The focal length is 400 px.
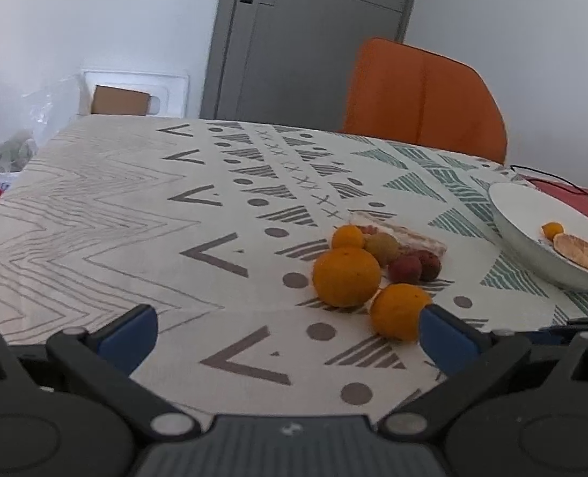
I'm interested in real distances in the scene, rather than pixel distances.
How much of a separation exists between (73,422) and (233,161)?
36.9 centimetres

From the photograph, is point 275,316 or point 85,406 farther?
point 275,316

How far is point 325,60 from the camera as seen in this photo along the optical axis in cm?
166.3

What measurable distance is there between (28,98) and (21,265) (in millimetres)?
1453

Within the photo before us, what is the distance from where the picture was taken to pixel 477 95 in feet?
2.910

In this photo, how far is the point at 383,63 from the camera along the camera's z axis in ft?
2.590

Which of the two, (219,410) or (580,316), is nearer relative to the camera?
(219,410)

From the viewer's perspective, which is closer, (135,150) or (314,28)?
(135,150)

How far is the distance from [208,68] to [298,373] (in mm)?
1595

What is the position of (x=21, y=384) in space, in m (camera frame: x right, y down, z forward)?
(-0.054, 0.030, 0.062)

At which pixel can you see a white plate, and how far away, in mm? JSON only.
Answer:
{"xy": [526, 239], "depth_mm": 325}

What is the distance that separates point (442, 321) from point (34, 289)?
213mm

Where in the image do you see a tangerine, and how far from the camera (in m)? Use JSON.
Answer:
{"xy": [552, 229], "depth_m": 0.407}

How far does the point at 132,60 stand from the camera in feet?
4.719

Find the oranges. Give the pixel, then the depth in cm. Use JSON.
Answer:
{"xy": [347, 276], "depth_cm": 23.8}

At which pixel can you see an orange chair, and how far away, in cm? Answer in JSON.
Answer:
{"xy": [424, 102], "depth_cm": 88.3}

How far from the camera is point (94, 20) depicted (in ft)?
4.231

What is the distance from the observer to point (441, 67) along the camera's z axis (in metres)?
0.878

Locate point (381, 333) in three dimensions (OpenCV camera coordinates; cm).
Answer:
(5.2, 5.6, 22.9)

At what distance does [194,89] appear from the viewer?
158.0 cm

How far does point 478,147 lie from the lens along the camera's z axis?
89.8 cm
